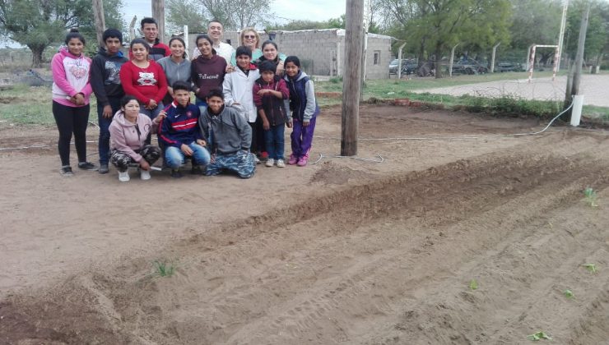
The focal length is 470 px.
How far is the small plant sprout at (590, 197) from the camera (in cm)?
522.3
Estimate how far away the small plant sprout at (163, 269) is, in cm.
332.2
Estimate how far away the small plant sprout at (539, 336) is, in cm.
279.3
